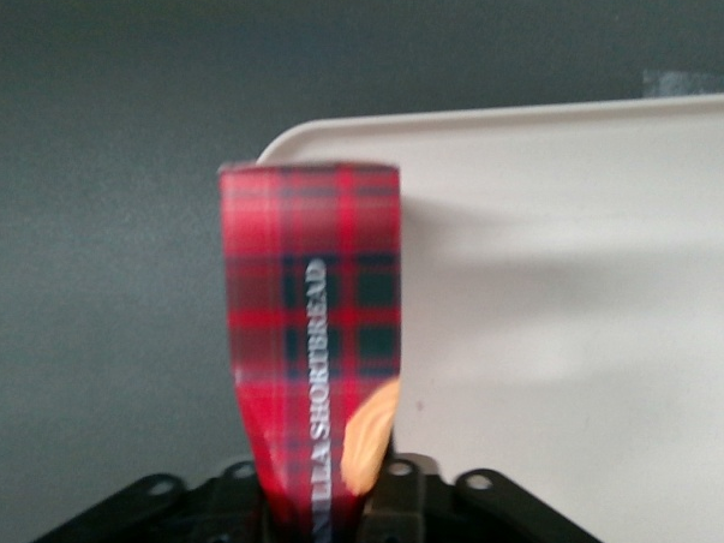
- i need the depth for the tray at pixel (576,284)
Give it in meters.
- ~0.215 metres
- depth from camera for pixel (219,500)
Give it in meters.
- ~0.103 metres
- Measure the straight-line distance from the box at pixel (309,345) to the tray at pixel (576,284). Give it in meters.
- ~0.155 metres
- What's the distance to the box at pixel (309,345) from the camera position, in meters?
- ~0.109 metres
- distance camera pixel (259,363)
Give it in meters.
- ~0.109 metres
